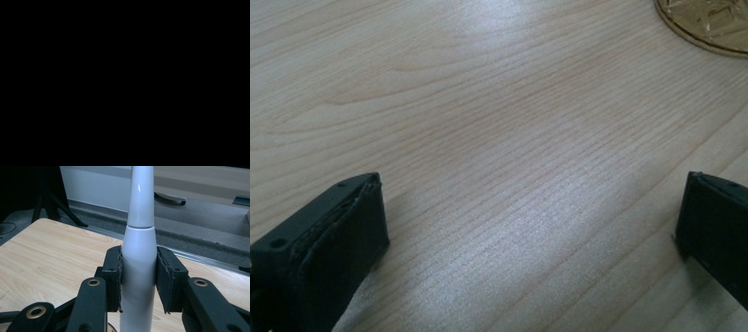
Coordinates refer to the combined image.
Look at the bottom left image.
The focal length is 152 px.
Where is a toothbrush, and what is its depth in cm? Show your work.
Position in the image: (139, 251)
Opposite edges: (121, 248), (156, 249)
Size in the image = √((156 - 121)² + (249 - 248)²) = 35 px
Real size ≈ 2.1 cm
Distance from the camera = focal length × real size / size in the image = 152 × 2.1 / 35 = 9.1 cm
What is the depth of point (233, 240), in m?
1.308
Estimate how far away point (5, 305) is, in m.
0.321
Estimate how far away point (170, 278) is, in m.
0.075
